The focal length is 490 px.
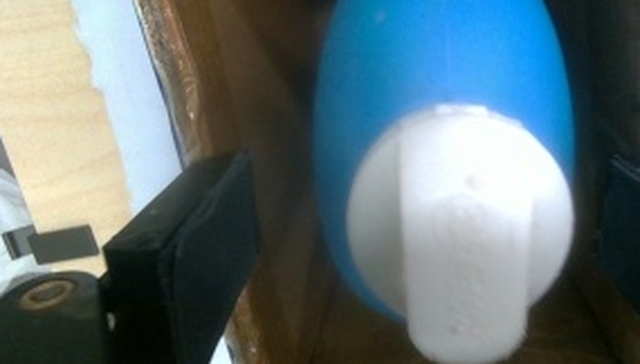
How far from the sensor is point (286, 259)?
0.475 ft

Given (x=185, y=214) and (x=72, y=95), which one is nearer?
(x=185, y=214)

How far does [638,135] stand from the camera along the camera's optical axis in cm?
7.7

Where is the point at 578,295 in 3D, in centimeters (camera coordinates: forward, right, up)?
(12.7, 7.1, -3.1)

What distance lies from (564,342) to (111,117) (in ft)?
0.87

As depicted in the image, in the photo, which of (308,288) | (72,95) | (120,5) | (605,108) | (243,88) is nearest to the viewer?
(605,108)

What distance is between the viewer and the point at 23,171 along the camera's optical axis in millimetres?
337

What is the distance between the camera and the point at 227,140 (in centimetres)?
10.3

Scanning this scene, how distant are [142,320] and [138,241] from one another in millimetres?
11

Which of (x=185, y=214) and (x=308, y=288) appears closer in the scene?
(x=185, y=214)

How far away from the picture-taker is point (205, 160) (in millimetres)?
94

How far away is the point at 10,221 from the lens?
1.15m

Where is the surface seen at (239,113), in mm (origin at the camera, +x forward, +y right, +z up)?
(118, -19, 16)

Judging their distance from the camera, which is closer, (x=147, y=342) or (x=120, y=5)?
(x=147, y=342)

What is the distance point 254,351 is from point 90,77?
24.3 centimetres

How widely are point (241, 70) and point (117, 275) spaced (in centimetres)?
7.7

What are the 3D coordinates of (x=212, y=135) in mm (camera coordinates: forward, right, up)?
(95, -20, 9)

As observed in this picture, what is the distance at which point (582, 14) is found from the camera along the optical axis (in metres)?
0.11

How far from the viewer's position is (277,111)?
0.16m

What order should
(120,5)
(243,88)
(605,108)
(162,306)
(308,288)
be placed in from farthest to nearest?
1. (120,5)
2. (308,288)
3. (243,88)
4. (605,108)
5. (162,306)

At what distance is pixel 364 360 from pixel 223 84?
0.09 metres

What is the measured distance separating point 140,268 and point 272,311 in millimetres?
67

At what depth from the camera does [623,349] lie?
0.11 m
